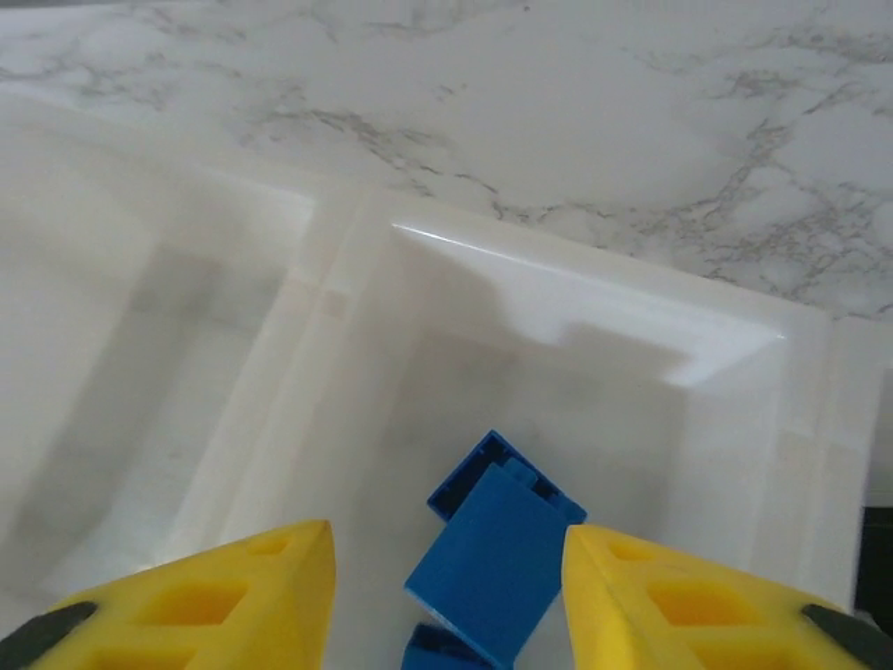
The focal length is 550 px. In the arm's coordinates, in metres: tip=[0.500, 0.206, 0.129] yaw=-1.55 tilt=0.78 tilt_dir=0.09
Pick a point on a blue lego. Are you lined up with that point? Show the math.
Blue lego: pixel (489, 578)
Where the gripper would land if it went straight down: (464, 547)
Gap right in the image ≈ 0.006 m
Gap up in the image ≈ -0.007 m
Image right, in the arm's axes = (cos(yaw), sin(yaw)) = (cos(-1.55), sin(-1.55)) = (0.021, -1.000)
Image up, in the arm's axes = (-sin(yaw), cos(yaw)) = (1.000, 0.021)
Move = gap right × image right + gap up × image up = 0.006 × (0.021, -1.000) + (-0.007) × (1.000, 0.021) = (-0.007, -0.006) m
Goal = tip + move = (0.500, 0.206) + (-0.007, -0.006) = (0.493, 0.200) m
Length of the move = √((-0.007)² + (-0.006)²) = 0.009 m
Lined up (within 0.02 m)? 0.009 < 0.02, so yes
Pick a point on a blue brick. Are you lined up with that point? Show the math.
Blue brick: pixel (433, 649)
Where the gripper would land if it went straight down: (464, 547)
Gap right in the image ≈ -0.011 m
Gap up in the image ≈ -0.028 m
Image right, in the arm's axes = (cos(yaw), sin(yaw)) = (cos(-1.55), sin(-1.55)) = (0.021, -1.000)
Image up, in the arm's axes = (-sin(yaw), cos(yaw)) = (1.000, 0.021)
Move = gap right × image right + gap up × image up = -0.011 × (0.021, -1.000) + (-0.028) × (1.000, 0.021) = (-0.028, 0.010) m
Goal = tip + move = (0.500, 0.206) + (-0.028, 0.010) = (0.472, 0.216) m
Length of the move = √((-0.028)² + 0.010²) = 0.030 m
Lined up (within 0.02 m)? 0.030 ≥ 0.02, so no
